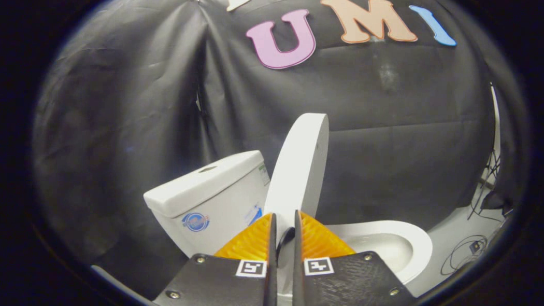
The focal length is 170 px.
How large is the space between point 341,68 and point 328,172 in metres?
0.506

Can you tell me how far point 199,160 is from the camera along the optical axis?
0.719 meters

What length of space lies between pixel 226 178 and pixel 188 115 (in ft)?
1.618

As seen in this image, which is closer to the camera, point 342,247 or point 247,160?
point 342,247

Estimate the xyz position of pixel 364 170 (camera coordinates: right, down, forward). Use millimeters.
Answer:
(377, 84, 620)

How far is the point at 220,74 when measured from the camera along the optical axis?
2.480 feet

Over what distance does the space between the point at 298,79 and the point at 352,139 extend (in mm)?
364

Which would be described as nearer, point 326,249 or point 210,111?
point 326,249

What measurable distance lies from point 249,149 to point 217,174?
0.502 metres

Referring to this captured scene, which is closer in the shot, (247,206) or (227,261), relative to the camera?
(227,261)

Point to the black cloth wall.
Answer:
(130, 113)

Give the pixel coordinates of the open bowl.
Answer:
(389,248)

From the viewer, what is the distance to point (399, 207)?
0.569 metres

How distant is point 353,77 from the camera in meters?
0.548

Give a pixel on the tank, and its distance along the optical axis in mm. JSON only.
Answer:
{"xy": [211, 198], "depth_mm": 308}

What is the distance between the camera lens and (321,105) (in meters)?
0.640

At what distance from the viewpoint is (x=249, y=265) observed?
0.067 metres

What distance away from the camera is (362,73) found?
0.522m

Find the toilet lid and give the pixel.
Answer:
(298,164)

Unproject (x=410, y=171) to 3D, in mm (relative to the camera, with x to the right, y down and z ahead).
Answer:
(556, 92, 519)

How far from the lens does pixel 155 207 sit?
254mm
